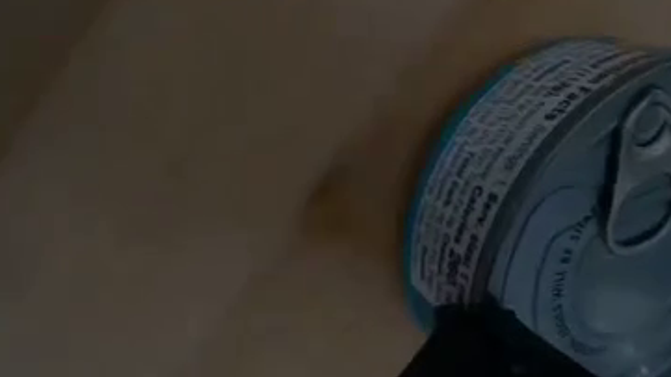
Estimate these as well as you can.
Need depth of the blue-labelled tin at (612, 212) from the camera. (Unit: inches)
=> 4.6 inches
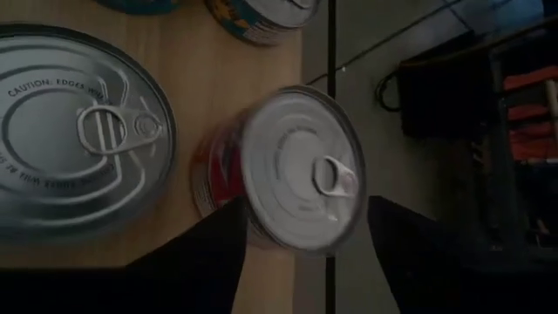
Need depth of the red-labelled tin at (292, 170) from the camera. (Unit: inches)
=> 5.2 inches
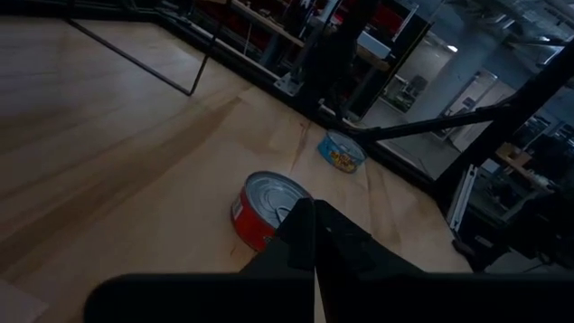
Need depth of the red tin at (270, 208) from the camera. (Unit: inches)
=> 10.3 inches
